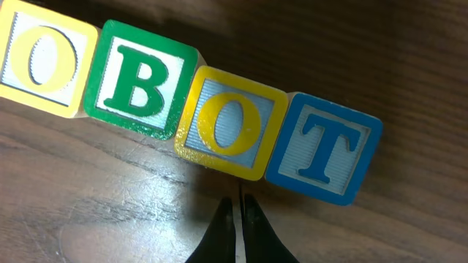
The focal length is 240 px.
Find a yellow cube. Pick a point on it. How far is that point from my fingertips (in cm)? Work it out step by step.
Where the fingertips would meet: at (231, 217), depth: about 9.5 cm
Yellow cube: at (236, 108), depth: about 7.2 cm
Forward = object depth - fingertip depth = 7.2 - 9.5 = -2.3 cm
Right of the fingertips: about 0.2 cm
Down from the fingertips: about -4.2 cm
Straight-line distance = sqrt(forward^2 + right^2 + down^2) = sqrt((-2.3)^2 + 0.2^2 + (-4.2)^2) = 4.8 cm
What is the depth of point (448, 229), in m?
0.11
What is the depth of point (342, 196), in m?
0.08
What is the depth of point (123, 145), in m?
0.10
